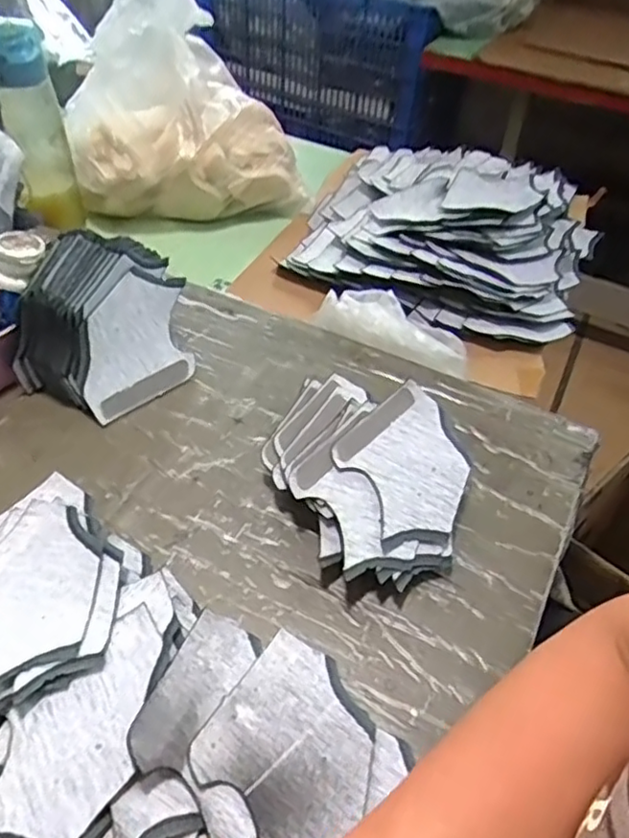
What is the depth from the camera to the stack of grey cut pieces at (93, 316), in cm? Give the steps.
Opposite edges: (101, 236), (102, 426)
True size across the line of sight ≈ 17.0 cm
Size in the image = √((102 − 101)² + (426 − 236)²) = 190 px
Focal length ≈ 650 px
Depth = focal length × true size ÷ size in the image = 650 × 17.0 ÷ 190 = 58.2 cm
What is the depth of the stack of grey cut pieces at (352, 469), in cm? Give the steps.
Opposite edges: (345, 377), (347, 581)
True size across the line of sight ≈ 16.4 cm
Size in the image = √((347 − 345)² + (581 − 377)²) = 204 px
Depth = focal length × true size ÷ size in the image = 650 × 16.4 ÷ 204 = 52.3 cm
